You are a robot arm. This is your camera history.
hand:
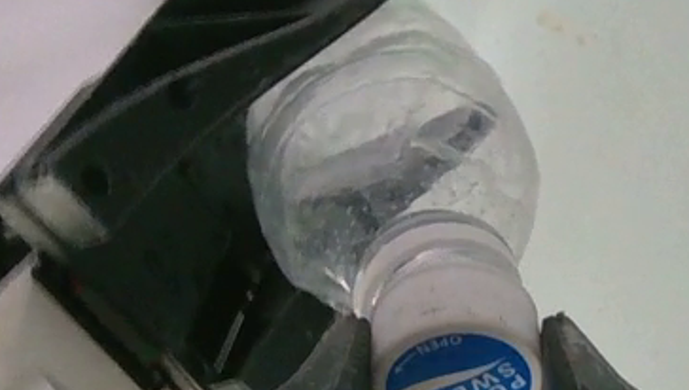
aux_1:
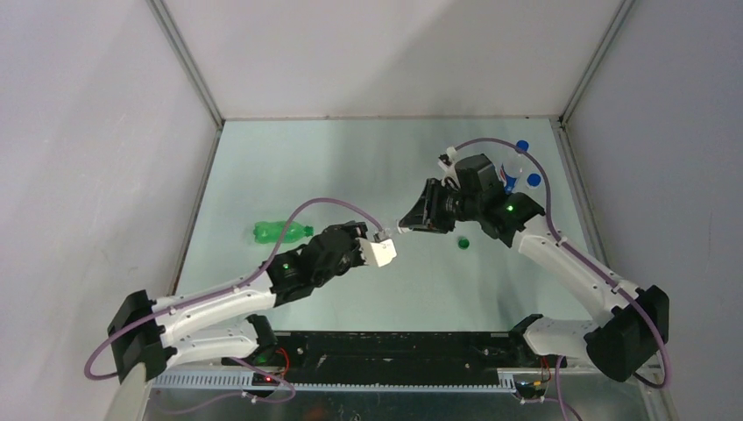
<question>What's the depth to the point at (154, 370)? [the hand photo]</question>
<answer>22.6cm.</answer>
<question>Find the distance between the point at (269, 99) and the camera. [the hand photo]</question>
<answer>22.4cm.</answer>
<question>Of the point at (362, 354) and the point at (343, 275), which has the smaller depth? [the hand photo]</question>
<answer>The point at (362, 354).</answer>
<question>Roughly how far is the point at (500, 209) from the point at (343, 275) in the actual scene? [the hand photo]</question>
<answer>4.3cm.</answer>
